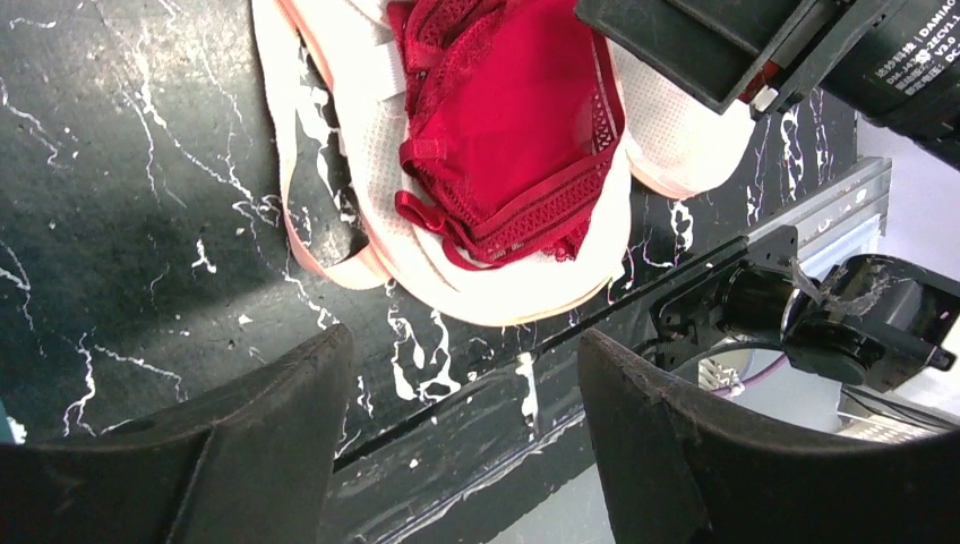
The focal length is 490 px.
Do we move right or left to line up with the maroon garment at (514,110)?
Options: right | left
right
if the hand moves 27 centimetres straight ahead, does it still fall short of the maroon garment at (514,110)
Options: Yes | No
No
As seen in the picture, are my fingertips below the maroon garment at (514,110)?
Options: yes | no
yes
